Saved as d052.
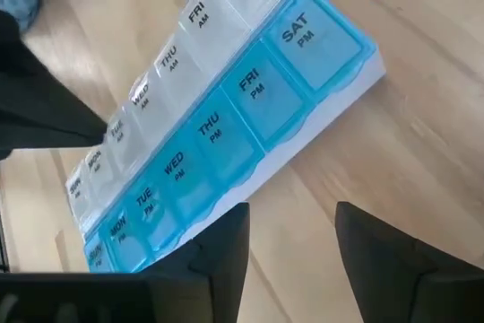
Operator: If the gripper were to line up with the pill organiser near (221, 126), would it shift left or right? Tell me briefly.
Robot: I'm going with left.
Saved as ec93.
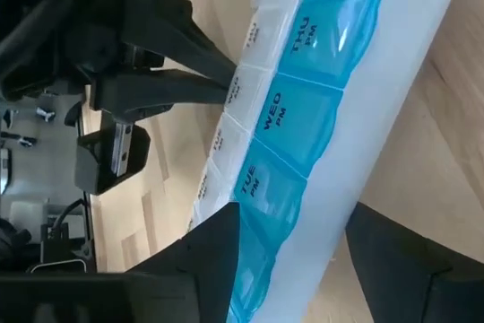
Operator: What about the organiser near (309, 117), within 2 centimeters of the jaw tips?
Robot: Nope
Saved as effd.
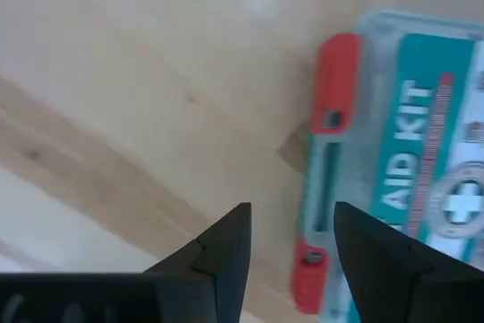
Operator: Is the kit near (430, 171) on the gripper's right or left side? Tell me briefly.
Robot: Right, no doubt.
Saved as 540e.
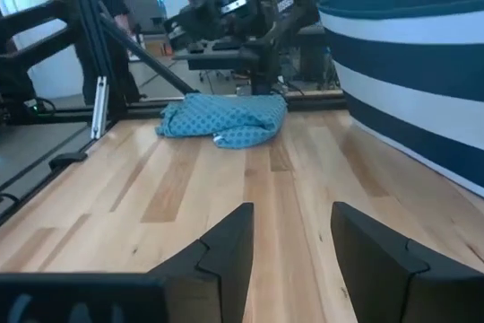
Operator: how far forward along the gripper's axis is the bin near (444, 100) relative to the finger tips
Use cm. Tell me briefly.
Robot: Still 24.8 centimeters.
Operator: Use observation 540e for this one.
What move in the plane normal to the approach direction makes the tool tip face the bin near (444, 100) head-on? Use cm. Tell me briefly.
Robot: 19.8 centimeters right and 0.6 centimeters up.
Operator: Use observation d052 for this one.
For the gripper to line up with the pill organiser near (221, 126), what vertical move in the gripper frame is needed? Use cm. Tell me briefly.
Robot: Go 2.7 centimeters up.
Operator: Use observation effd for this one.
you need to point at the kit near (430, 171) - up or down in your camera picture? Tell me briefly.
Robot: Needs to go up.
